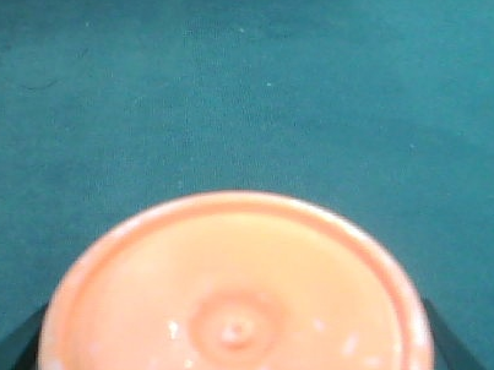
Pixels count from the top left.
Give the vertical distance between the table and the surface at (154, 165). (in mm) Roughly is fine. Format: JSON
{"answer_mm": 0}

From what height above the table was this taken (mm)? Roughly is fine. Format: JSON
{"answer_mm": 403}

